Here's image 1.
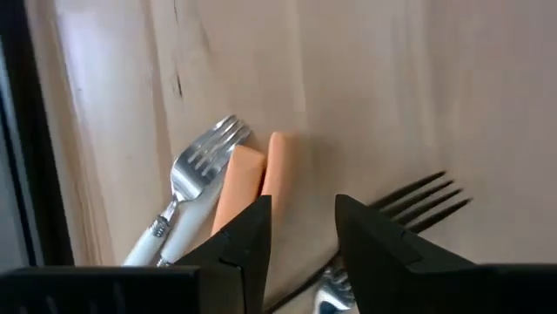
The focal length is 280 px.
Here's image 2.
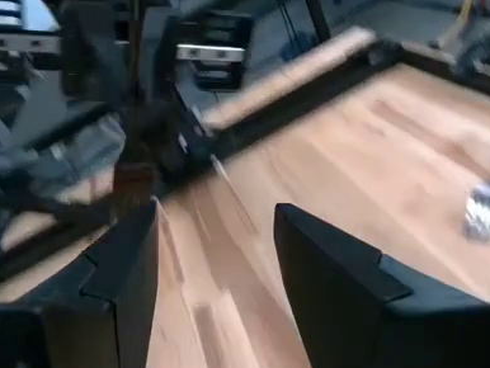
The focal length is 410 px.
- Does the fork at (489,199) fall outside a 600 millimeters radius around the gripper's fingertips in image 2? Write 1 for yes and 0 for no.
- 0
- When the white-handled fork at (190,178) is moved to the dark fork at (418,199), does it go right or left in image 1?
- Right
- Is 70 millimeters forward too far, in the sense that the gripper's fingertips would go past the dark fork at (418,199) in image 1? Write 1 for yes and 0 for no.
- 1
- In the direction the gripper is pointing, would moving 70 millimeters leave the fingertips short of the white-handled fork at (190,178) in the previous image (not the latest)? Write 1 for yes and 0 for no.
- 0
